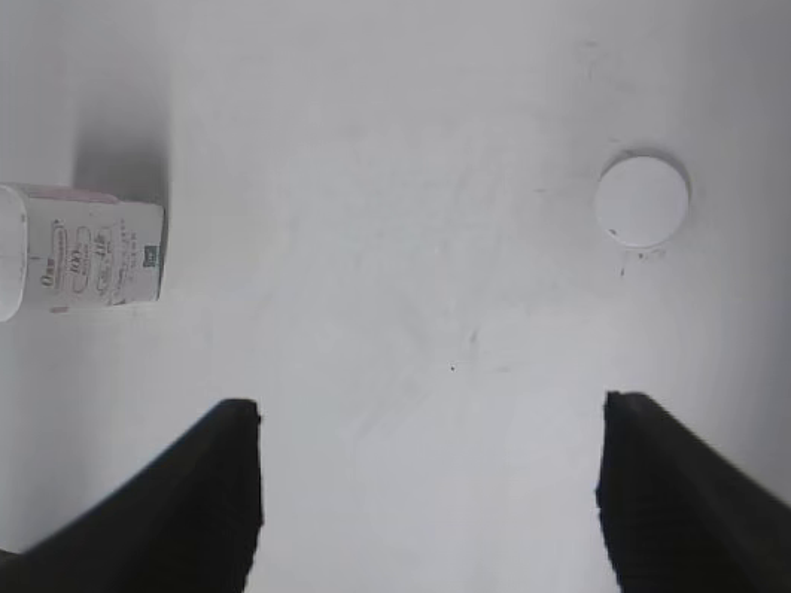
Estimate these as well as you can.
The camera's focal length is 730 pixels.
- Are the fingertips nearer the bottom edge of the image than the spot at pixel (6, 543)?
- no
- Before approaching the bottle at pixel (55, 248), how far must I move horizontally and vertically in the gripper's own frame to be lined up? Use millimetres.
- 160 millimetres to the left and 40 millimetres down
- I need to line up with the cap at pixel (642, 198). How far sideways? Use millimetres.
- 95 millimetres to the right
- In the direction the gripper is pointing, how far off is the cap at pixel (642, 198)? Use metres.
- 0.204 metres
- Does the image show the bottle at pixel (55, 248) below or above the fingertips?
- above
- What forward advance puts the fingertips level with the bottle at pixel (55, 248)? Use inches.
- 8.1 inches
